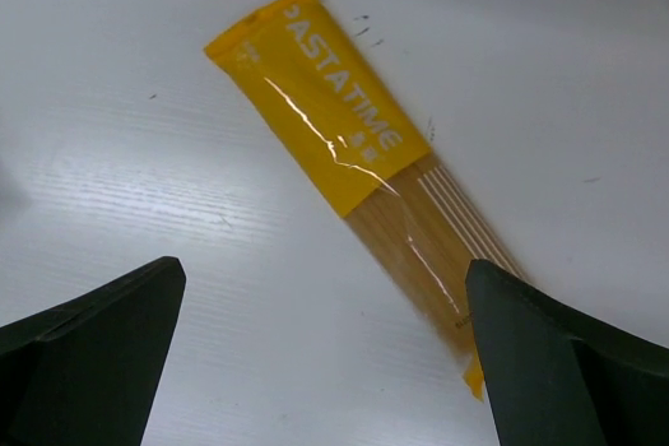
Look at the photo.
Operator: The bag located at 357,170 — how far ahead of the fingertips along the approach axis? If it isn't there, say not visible.
Robot: 5.7 inches
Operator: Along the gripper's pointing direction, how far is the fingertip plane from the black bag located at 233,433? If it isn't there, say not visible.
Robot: not visible
